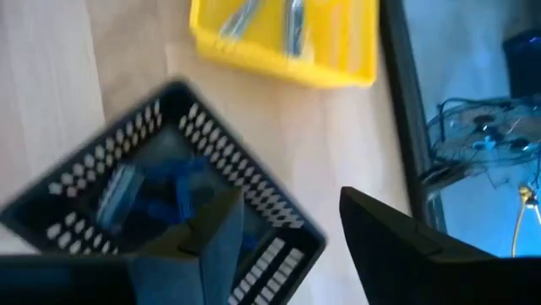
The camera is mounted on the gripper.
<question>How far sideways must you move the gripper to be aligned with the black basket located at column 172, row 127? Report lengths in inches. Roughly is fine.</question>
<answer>left by 3 in</answer>
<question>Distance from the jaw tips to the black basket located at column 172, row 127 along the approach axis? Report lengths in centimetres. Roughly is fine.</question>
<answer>10 cm</answer>
